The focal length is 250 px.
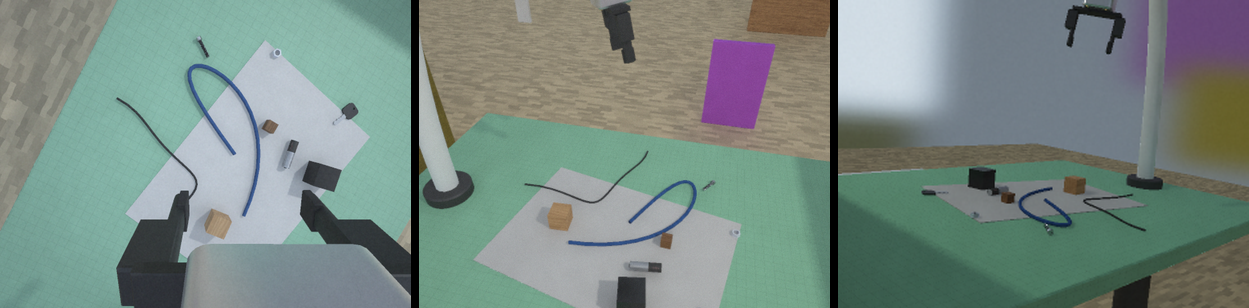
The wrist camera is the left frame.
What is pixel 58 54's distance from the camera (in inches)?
38.10

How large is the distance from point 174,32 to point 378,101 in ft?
1.26

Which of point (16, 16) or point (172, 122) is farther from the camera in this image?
point (16, 16)

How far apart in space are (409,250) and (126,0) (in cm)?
153.4

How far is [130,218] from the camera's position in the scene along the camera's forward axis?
441mm

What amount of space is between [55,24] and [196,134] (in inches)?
34.89

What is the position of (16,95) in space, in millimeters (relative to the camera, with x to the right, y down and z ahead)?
(-726, -223, 969)

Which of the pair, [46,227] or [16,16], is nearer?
[46,227]

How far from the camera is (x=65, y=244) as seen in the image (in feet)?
1.43

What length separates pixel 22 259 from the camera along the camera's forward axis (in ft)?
1.41

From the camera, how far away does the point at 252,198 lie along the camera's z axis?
0.46 m

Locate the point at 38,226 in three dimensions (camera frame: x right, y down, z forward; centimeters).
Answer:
(-28.3, 12.2, 42.7)

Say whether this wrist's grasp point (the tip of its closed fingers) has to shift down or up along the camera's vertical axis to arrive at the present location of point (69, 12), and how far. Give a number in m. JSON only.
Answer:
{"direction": "up", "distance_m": 0.563}

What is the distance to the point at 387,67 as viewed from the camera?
0.46m

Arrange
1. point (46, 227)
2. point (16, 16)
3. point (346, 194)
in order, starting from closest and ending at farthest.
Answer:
point (46, 227), point (346, 194), point (16, 16)

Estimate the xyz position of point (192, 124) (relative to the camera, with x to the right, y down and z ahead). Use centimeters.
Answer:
(-2.3, -5.0, 43.4)

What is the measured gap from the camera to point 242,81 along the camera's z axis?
432 mm

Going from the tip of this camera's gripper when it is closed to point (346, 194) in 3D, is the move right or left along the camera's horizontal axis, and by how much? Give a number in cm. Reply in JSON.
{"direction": "right", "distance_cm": 24.2}

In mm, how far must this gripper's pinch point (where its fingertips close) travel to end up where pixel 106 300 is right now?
432

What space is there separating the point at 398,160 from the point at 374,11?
273mm

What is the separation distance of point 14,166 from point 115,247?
819 mm

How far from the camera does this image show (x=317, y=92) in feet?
1.47

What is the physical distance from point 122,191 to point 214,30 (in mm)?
313

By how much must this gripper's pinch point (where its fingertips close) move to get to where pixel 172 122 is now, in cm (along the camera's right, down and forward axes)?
(-8.0, -8.3, 28.1)

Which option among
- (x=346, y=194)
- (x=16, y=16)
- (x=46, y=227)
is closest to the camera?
(x=46, y=227)

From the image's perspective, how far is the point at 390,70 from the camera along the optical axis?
1.501ft

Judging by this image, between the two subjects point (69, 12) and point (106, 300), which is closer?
point (106, 300)
